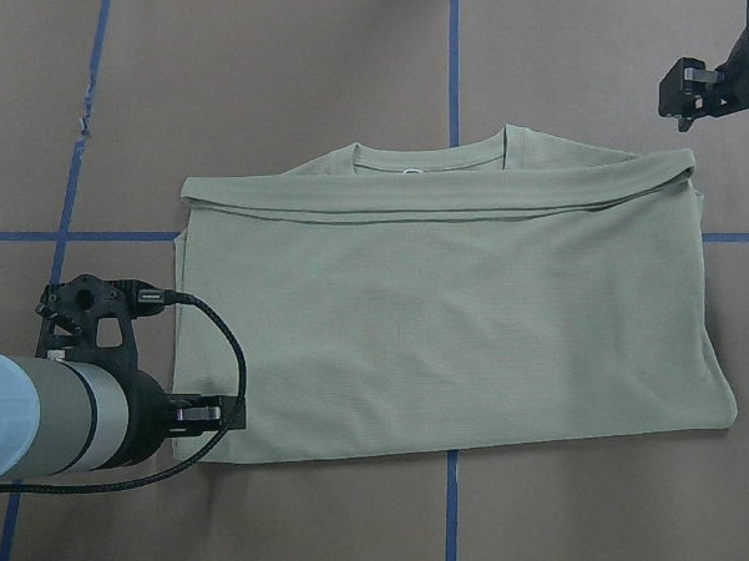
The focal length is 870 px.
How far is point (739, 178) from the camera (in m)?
0.928
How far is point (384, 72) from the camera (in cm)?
97.4
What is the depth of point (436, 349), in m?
0.842
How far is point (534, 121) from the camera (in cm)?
95.4
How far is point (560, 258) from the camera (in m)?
0.879
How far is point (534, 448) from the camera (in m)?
0.822
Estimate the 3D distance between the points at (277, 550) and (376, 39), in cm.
57.0
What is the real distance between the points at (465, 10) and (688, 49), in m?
0.257
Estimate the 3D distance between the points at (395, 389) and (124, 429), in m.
0.288
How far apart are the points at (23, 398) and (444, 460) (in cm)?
40.7
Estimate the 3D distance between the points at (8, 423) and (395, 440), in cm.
38.3
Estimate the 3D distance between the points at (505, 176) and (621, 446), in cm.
30.2
